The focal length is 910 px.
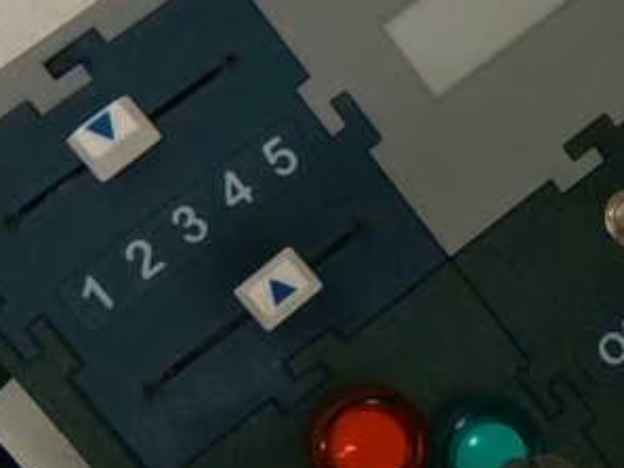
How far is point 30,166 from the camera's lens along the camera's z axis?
25.4 centimetres

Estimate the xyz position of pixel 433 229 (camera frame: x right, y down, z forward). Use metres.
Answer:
(0.034, -0.001, 0.254)

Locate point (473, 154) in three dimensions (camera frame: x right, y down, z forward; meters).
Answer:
(0.046, -0.022, 0.256)

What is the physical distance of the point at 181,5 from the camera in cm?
25.8

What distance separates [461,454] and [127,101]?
126 mm

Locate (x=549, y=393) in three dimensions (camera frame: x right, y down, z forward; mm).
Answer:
(67, 45, 250)

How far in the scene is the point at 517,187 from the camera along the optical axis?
0.255m

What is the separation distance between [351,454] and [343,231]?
0.061 m

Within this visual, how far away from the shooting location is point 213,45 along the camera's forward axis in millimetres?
257

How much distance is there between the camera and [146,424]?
0.816 feet

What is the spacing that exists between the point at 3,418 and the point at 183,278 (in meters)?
0.094

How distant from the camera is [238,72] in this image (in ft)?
0.843

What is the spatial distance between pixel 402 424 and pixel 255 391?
0.041 m

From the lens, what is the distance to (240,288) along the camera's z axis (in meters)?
0.241

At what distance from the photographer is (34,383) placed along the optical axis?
0.818 feet

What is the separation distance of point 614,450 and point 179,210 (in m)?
0.138

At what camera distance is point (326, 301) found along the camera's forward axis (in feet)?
0.826

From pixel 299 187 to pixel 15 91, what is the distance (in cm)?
7.6
